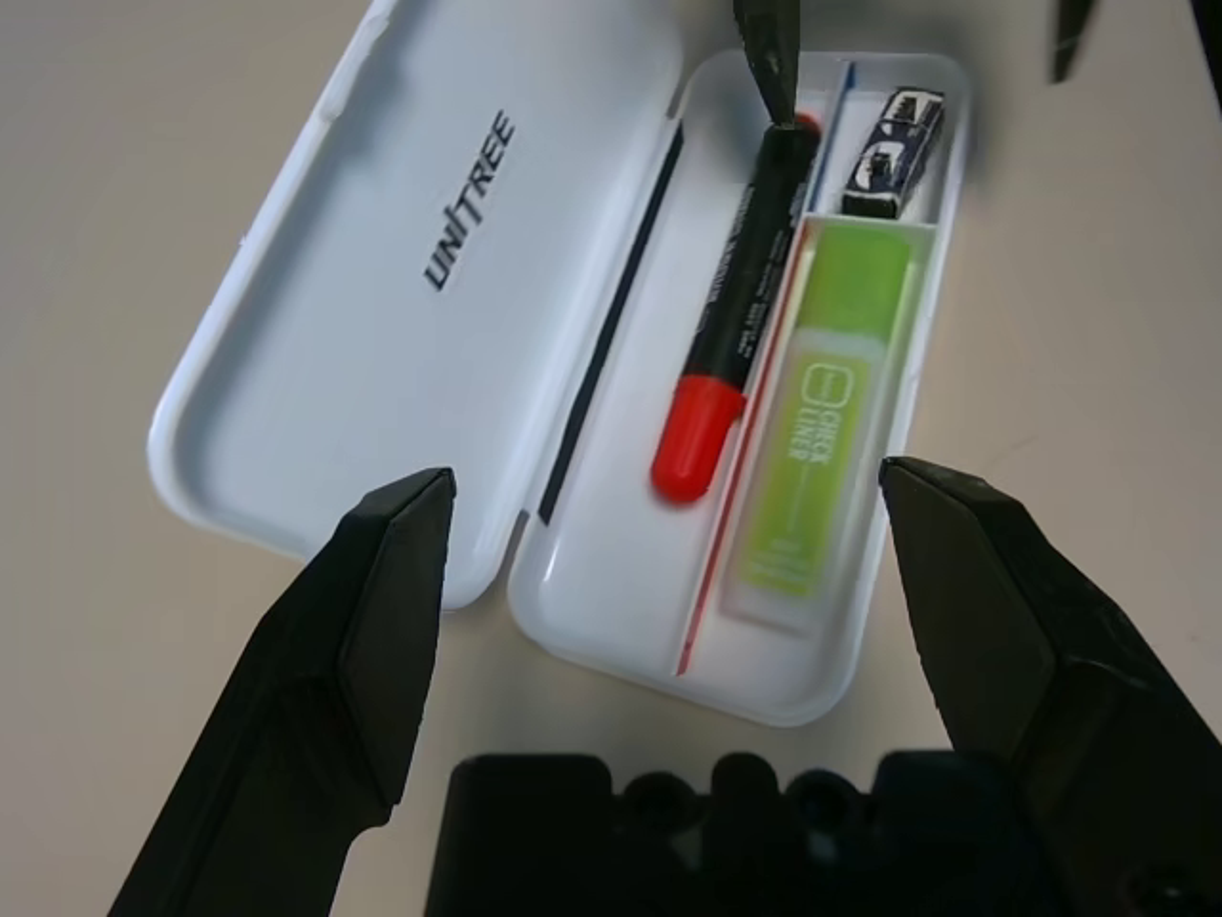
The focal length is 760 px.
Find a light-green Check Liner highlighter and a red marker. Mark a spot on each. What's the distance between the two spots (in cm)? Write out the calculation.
Light-green Check Liner highlighter: at (787, 558), depth ≈ 17.9 cm
Red marker: at (711, 400), depth ≈ 19.7 cm
Offset across the image ≈ 4.2 cm
Depth offset = 19.7 - 17.9 = 1.8 cm
Distance = sqrt(offset across the image^2 + depth offset^2) = sqrt(4.2^2 + 1.8^2) = 4.6 cm
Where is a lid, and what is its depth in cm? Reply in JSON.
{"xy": [413, 319], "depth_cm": 17.7}
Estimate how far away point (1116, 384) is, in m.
0.191
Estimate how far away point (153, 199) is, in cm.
29.8
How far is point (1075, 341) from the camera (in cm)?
19.8
